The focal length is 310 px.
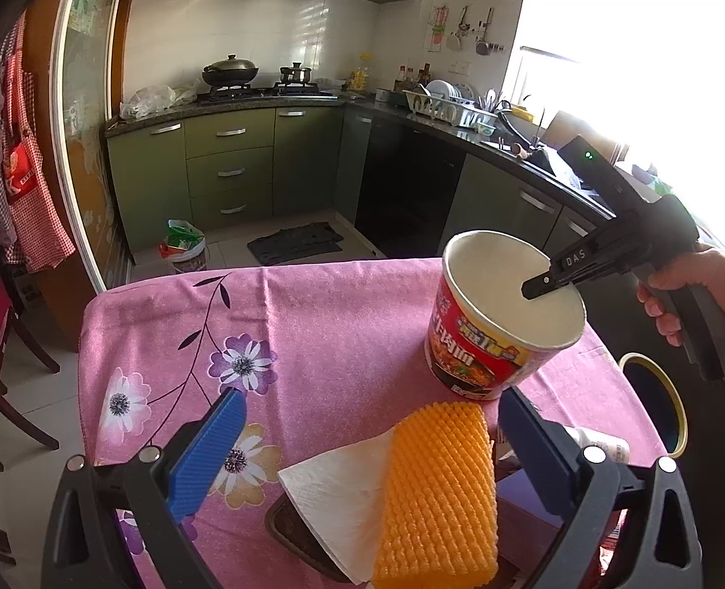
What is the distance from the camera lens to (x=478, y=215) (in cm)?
99.9

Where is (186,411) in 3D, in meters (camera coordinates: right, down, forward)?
(-0.145, 0.094, 0.207)

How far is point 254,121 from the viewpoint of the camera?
127.4 centimetres

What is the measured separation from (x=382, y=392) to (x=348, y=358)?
0.04 m

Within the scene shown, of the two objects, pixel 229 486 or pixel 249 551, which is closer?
pixel 249 551

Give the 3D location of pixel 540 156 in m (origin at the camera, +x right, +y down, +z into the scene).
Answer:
(0.618, -0.492, 0.856)

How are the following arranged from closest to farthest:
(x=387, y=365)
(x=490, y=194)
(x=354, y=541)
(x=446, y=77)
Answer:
(x=354, y=541) → (x=387, y=365) → (x=490, y=194) → (x=446, y=77)

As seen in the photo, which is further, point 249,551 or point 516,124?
point 516,124

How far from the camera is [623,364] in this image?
1.230 ft

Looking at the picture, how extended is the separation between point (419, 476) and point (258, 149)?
1610 mm

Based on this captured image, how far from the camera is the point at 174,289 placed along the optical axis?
272 millimetres

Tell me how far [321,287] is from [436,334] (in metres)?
0.13

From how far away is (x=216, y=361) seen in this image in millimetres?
248

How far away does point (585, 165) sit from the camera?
0.17m

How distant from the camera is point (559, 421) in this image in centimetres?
24.2

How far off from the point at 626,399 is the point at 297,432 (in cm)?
39.5

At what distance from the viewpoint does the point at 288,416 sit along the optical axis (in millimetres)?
223
